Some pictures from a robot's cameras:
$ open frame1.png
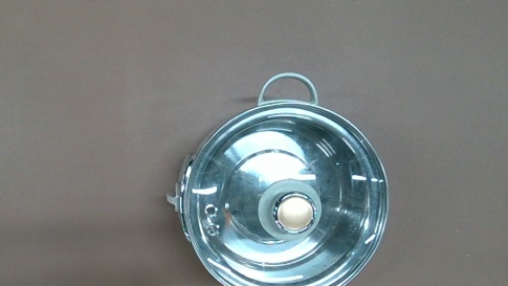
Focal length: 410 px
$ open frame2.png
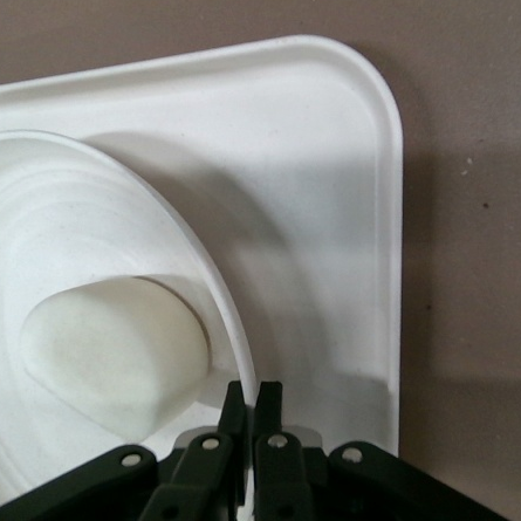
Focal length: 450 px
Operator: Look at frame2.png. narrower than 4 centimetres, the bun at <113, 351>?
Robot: no
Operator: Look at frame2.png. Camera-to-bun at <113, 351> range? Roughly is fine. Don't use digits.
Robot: fifteen centimetres
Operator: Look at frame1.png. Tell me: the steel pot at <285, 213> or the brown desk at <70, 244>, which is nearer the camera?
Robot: the steel pot
